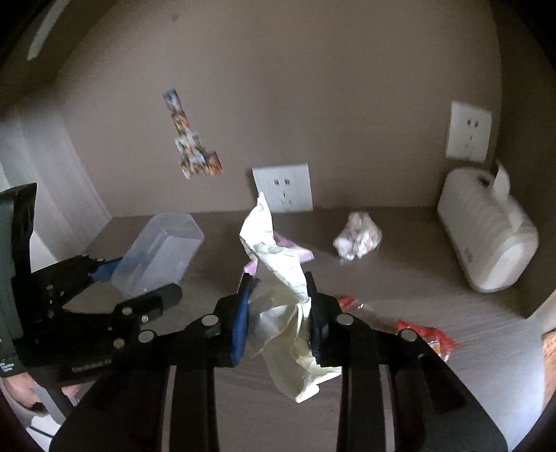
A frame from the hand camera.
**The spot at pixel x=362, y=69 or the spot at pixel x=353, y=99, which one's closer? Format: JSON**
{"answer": "spot at pixel x=362, y=69"}

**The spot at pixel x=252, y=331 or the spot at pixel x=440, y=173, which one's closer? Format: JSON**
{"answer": "spot at pixel x=252, y=331"}

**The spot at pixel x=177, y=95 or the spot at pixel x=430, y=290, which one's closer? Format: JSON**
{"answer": "spot at pixel x=430, y=290"}

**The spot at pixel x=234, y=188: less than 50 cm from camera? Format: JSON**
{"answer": true}

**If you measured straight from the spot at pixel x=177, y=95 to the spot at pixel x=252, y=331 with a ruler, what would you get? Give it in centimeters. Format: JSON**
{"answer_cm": 32.9}

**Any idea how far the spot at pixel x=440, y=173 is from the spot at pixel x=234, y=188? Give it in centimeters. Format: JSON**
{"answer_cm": 34.1}

